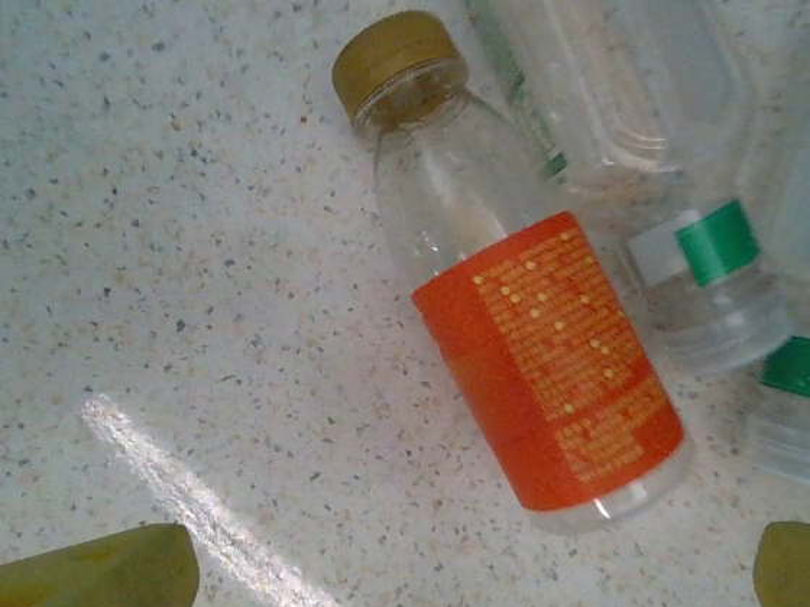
In pixel coordinates with the origin at the top-left and y increasing downward, which has the larger y value: the gold cap near (391, 54) or the orange bottle near (559, 364)?
Answer: the orange bottle
In top-left-origin pixel coordinates, is the y of the orange bottle near (559, 364) minus the y of the gold cap near (391, 54) negative or positive?
Answer: positive
If the frame were rotated by one half-turn, where would the gold cap near (391, 54) sit relative to the orange bottle near (559, 364), right or left?
Answer: right
Would pushing the orange bottle near (559, 364) to the right, as seen from the camera, move it toward the gold cap near (391, 54)?
Answer: no
